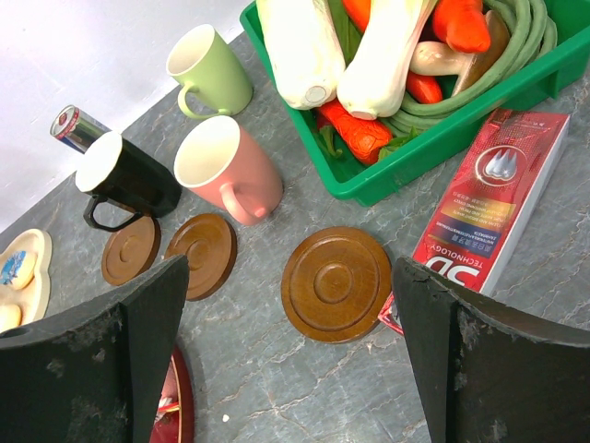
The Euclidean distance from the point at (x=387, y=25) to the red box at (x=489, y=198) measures 17.4cm.
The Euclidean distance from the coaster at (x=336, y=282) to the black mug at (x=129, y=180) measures 28.0cm.
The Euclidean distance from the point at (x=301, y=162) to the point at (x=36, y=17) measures 48.0cm.
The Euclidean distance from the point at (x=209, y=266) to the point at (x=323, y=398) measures 19.4cm.
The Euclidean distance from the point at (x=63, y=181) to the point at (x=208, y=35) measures 47.8cm.
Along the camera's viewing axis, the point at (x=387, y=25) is 31.3cm out.
